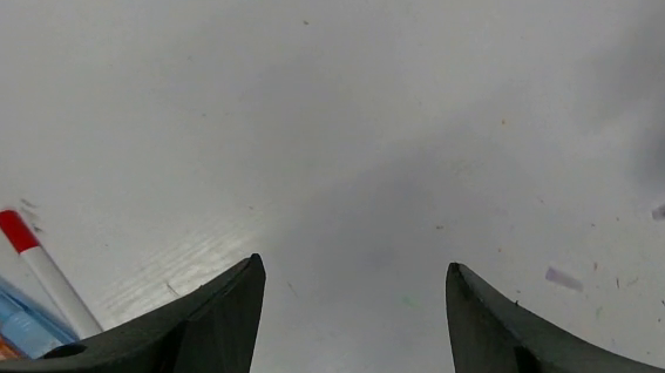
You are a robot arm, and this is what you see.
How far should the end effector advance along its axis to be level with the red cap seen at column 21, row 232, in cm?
~10.5 centimetres
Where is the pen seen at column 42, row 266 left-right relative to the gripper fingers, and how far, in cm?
22.2 centimetres to the left
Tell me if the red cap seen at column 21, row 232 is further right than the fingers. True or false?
false
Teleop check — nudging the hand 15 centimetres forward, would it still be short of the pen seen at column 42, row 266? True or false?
false
